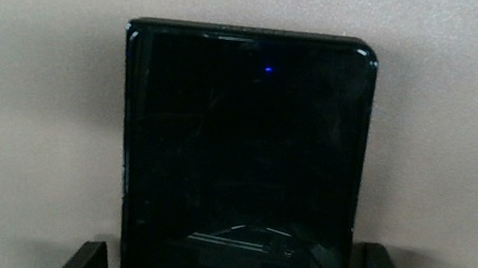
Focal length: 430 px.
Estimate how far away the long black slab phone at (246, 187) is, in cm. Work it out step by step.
True span: about 6.9 cm
Endpoints: (124, 185), (358, 190)
Span in the image = sqrt((358 - 124)^2 + (190 - 185)^2) = 234 px
Distance from the camera = focal length * true span / span in the image = 430 * 6.9 / 234 = 12.7 cm
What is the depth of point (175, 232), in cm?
12.9
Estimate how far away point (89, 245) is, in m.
0.143
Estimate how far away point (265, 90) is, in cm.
12.0
